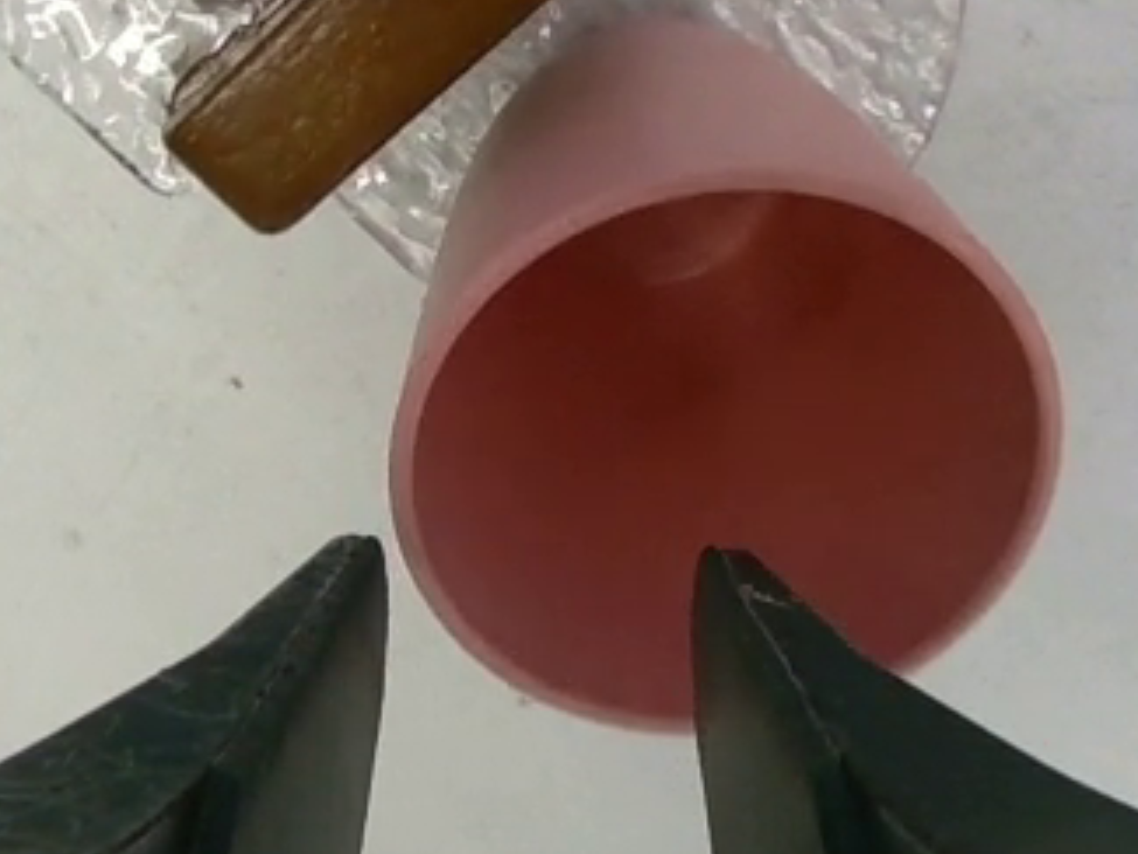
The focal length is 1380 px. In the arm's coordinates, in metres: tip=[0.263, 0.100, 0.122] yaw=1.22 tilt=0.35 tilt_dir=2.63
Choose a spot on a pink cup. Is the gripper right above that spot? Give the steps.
Pink cup: at (712, 330)
Spot straight below the gripper: (517, 354)
Gap right in the image ≈ 0.038 m
Gap up in the image ≈ -0.025 m
Image right, in the arm's axes = (cos(yaw), sin(yaw)) = (cos(1.22), sin(1.22)) = (0.344, 0.939)
Image up, in the arm's axes = (-sin(yaw), cos(yaw)) = (-0.939, 0.344)
Move = gap right × image right + gap up × image up = 0.038 × (0.344, 0.939) + (-0.025) × (-0.939, 0.344) = (0.037, 0.027) m
Target = tip + move = (0.263, 0.100) + (0.037, 0.027) = (0.300, 0.127) m
Distance to move = √(0.037² + 0.027²) = 0.046 m
Lined up (within 0.02 m)? 0.046 ≥ 0.02, so no
